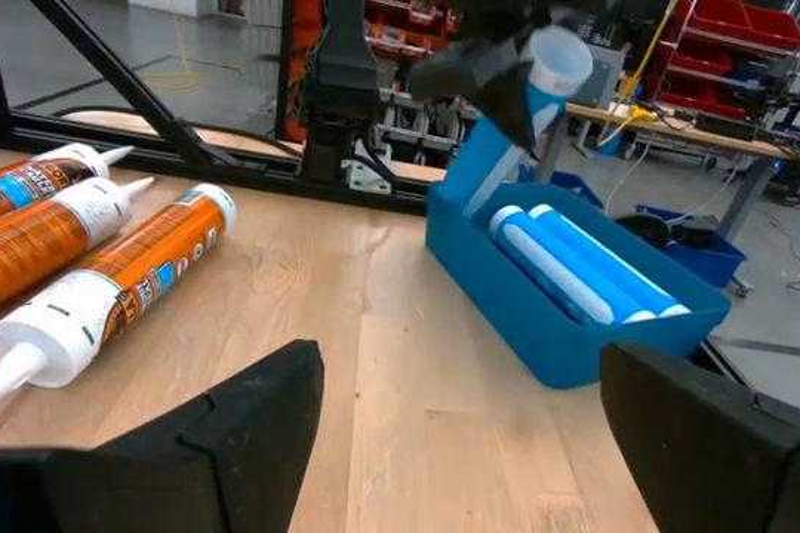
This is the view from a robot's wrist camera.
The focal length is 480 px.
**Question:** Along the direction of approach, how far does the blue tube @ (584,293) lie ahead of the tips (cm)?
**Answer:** Looking down the gripper's axis, the fingertips are behind the blue tube @ (584,293) by 28.8 cm.

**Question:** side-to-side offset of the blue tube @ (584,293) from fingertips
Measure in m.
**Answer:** I need to move sideways to line up with the blue tube @ (584,293), and the move is 0.136 m right.

